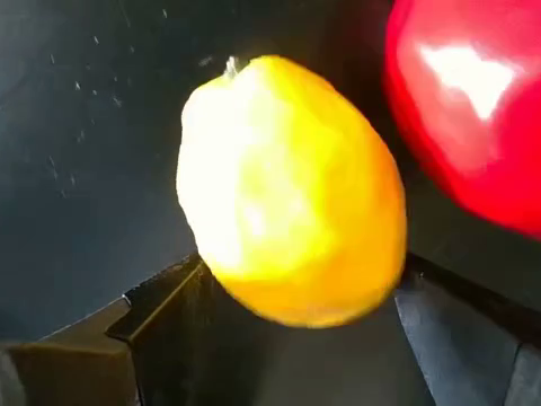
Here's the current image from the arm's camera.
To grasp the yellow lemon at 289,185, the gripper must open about 4.9 cm.
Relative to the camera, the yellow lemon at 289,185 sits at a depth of 7.4 cm.
